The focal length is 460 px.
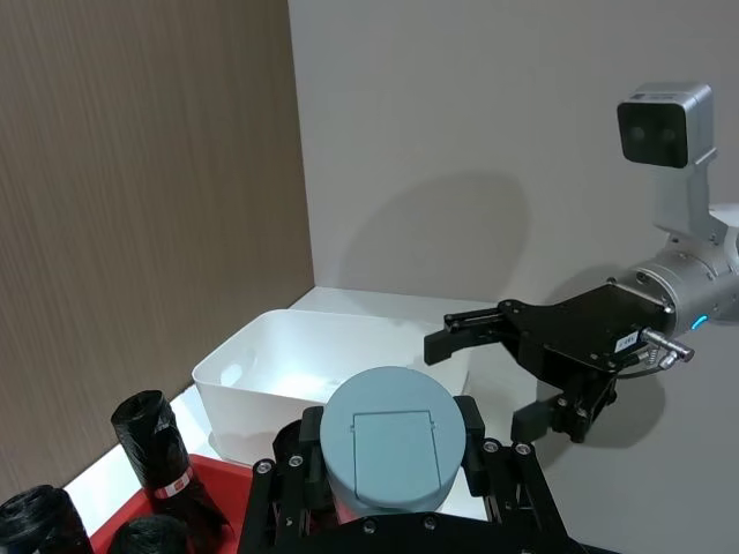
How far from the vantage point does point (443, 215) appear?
0.883 m

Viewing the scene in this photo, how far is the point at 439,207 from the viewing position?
881 millimetres

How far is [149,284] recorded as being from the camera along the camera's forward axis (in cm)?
60.3

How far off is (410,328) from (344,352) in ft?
0.347

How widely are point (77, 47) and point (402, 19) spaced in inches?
20.35

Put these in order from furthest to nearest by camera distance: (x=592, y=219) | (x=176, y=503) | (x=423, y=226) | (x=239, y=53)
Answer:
1. (x=423, y=226)
2. (x=592, y=219)
3. (x=239, y=53)
4. (x=176, y=503)

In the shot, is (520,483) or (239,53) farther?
(239,53)

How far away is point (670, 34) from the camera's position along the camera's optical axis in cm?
67.4

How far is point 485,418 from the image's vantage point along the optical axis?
57.9 cm

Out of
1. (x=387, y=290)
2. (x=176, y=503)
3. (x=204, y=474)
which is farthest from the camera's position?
(x=387, y=290)

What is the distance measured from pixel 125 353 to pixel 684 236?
1.980ft

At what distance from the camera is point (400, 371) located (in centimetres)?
17.1

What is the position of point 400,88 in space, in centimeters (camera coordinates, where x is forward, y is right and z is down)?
(83.0, 5.2, -33.5)

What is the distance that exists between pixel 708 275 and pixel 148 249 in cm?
59.9

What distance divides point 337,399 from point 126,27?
1.890 ft

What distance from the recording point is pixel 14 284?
0.444 m

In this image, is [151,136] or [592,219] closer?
[151,136]

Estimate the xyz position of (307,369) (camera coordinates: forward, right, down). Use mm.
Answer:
(664, -93, 144)

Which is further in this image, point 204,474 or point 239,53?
point 239,53

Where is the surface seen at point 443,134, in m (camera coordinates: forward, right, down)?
(0.832, 0.133, -0.250)

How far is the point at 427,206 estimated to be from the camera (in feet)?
2.912

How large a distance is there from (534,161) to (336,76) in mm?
400

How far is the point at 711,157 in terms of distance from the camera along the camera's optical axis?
10.30 inches
